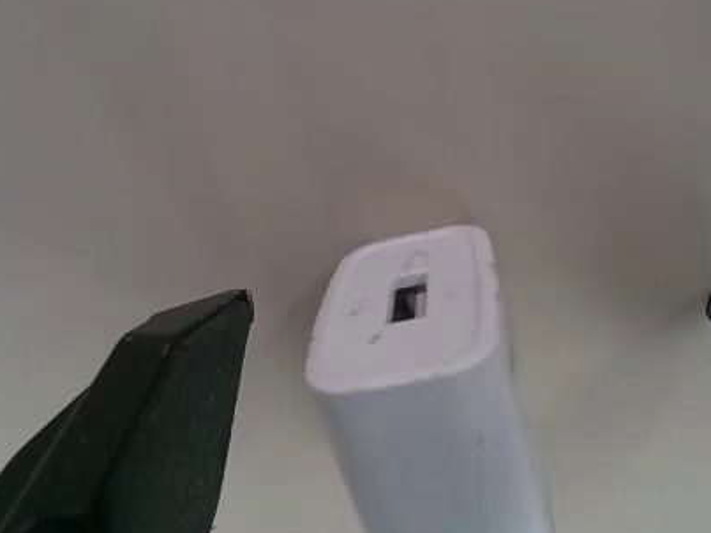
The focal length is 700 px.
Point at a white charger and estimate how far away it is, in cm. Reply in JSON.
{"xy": [433, 454], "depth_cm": 8.1}
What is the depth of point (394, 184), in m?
0.098
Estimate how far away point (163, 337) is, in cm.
7.7
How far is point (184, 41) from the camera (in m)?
0.089
